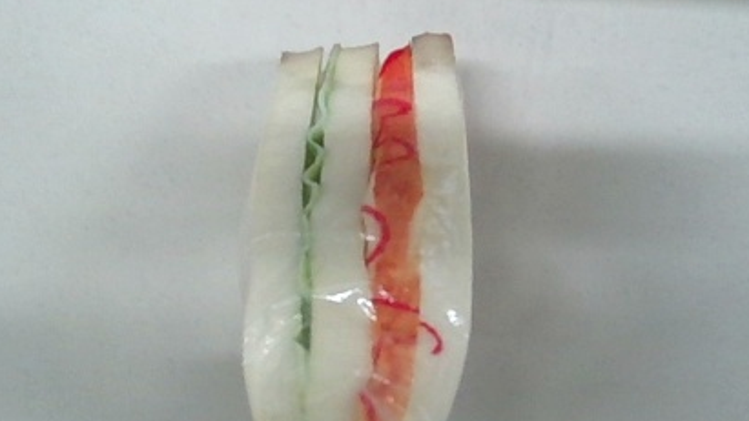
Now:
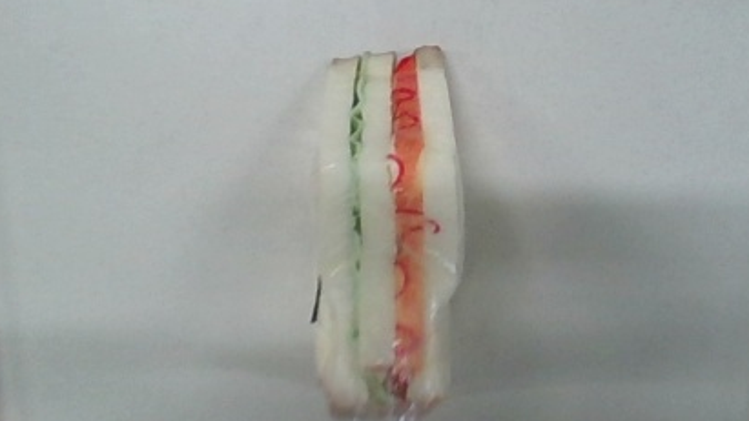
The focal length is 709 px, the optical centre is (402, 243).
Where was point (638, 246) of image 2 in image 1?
[706, 349]
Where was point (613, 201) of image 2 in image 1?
[679, 295]
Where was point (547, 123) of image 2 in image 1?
[604, 201]
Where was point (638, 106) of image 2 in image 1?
[718, 183]
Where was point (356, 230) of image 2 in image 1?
moved
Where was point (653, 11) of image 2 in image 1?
[745, 67]
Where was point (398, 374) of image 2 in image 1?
moved
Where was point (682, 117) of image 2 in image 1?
out of view
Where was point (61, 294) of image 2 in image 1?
out of view
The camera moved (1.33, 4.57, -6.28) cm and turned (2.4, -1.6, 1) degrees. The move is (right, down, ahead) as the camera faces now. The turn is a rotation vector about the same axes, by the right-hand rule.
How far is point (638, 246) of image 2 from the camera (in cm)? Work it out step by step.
Same point in image 1: (706, 349)
Lens distortion: small
Without the rotation = (706, 349) rotated by (-2.4, 1.6, -1) degrees = (734, 375)
Disparity in y = 375 - 246 = 129 px
Pixels from centre = 375 - 243 = 132 px
Depth = (focal length × move down - pixels from centre × move ahead) / disparity = (709 × 4.57 - 132 × (-6.28)) / 129 = (3240.13 - (-828.96)) / 129 = 4069.09 / 129 = 31.5 cm
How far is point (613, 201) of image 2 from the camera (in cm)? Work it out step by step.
Same point in image 1: (679, 295)
Lens distortion: small
Without the rotation = (679, 295) rotated by (-2.4, 1.6, -1) degrees = (704, 321)
Disparity in y = 321 - 201 = 120 px
Pixels from centre = 321 - 243 = 78 px
Depth = (focal length × move down - pixels from centre × move ahead) / disparity = (709 × 4.57 - 78 × (-6.28)) / 120 = (3240.13 - (-489.84)) / 120 = 3729.97 / 120 = 31.1 cm
